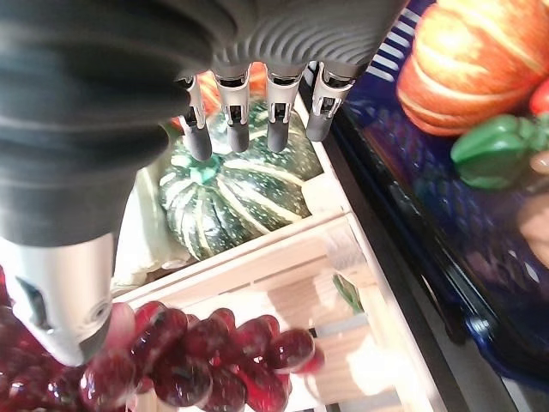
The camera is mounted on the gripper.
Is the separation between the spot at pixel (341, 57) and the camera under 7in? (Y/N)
Y
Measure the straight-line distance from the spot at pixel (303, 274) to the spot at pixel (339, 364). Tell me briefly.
The spot at pixel (303, 274) and the spot at pixel (339, 364) sit about 4.0in from each other.
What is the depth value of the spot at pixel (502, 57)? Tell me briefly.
Looking through the camera, the spot at pixel (502, 57) is about 9.5in away.
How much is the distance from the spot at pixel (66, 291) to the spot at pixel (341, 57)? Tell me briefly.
distance from the spot at pixel (66, 291) to the spot at pixel (341, 57) is roughly 3.8in
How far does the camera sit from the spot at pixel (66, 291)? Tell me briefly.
The camera sees the spot at pixel (66, 291) at a depth of 2.4in.
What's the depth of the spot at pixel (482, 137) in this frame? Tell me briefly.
Seen from the camera, the spot at pixel (482, 137) lies at a depth of 11.3in.
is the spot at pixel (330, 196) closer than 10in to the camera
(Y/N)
Y
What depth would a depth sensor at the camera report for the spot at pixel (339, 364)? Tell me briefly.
The distance between the lens and the spot at pixel (339, 364) is 11.6in.
